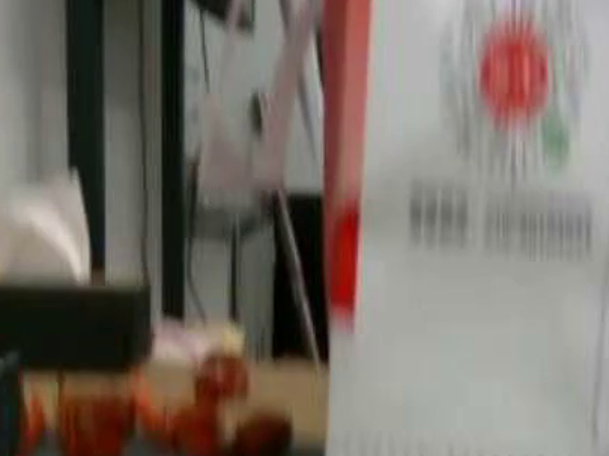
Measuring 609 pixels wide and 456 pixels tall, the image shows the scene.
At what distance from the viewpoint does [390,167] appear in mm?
243

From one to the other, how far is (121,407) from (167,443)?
0.154 ft

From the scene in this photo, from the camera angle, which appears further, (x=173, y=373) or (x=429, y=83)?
(x=173, y=373)

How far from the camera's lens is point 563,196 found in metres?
0.234

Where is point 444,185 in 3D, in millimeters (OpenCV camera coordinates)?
(45, -10, 240)

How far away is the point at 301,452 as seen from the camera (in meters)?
0.582

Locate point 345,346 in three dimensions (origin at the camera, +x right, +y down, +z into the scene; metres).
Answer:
(0.014, 0.031, 0.245)

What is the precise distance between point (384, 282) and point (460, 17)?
2.64 inches

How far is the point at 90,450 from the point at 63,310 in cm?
25.7

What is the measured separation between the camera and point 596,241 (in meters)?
0.233

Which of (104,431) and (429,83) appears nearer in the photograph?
(429,83)

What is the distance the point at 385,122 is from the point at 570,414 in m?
0.093

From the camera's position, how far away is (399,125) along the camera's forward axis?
0.794 ft

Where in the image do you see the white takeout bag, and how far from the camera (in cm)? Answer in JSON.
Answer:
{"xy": [515, 405], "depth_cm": 23.7}

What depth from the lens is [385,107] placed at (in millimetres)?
243

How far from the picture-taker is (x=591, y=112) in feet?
0.762

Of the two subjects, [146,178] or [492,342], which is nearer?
[492,342]

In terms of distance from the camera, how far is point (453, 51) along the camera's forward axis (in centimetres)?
23.9
